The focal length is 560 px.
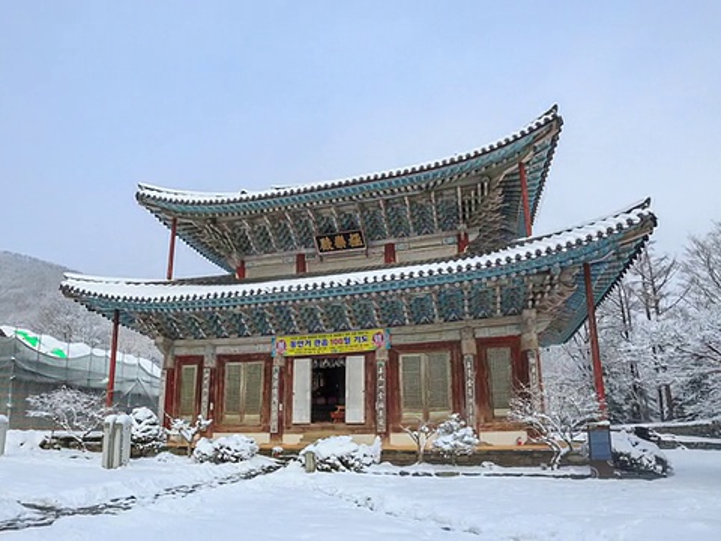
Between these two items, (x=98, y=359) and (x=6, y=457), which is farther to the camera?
(x=98, y=359)

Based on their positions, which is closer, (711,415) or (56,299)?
(711,415)

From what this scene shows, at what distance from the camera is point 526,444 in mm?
12621

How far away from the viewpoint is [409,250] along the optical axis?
616 inches

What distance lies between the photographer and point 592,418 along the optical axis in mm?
10917

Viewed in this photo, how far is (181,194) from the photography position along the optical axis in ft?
55.4

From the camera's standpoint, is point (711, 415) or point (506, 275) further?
point (711, 415)

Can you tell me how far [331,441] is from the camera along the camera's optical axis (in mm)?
12140

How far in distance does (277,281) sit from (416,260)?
380 cm

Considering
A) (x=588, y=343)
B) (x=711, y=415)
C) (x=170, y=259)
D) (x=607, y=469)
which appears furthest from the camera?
(x=588, y=343)

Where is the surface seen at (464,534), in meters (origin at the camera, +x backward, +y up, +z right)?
(-5.68, -2.64, 1.04)

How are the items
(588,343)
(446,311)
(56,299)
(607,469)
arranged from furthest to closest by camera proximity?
(56,299)
(588,343)
(446,311)
(607,469)

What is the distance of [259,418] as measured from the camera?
15.0 metres

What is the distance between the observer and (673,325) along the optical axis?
11525 mm

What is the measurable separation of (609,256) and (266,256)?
9354mm

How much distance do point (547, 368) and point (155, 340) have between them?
2321 centimetres

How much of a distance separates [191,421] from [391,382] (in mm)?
5716

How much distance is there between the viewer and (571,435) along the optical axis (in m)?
11.4

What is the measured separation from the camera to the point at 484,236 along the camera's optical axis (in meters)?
15.9

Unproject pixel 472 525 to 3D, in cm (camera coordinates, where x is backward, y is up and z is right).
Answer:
(-598, -268, 117)

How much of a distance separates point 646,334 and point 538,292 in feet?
7.44

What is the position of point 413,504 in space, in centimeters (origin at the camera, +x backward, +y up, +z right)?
(-720, -298, 67)

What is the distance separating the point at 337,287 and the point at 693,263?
26.7 m
